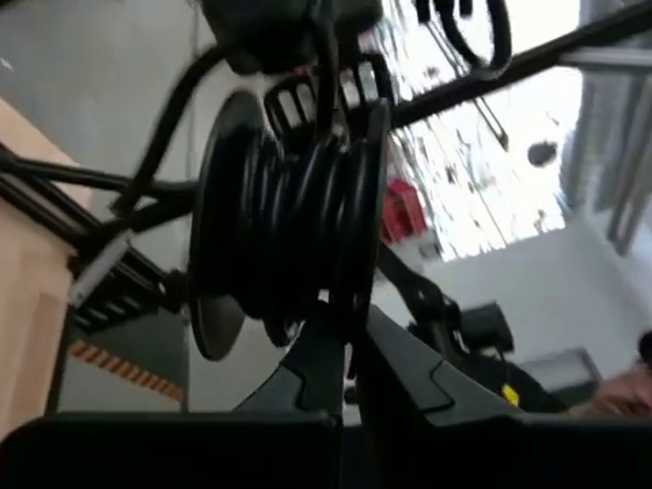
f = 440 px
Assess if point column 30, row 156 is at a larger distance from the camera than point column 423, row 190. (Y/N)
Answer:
N
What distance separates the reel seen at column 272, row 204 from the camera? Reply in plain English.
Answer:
The depth is 105 millimetres.
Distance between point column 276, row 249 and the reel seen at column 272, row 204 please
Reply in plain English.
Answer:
It's about 11 millimetres.
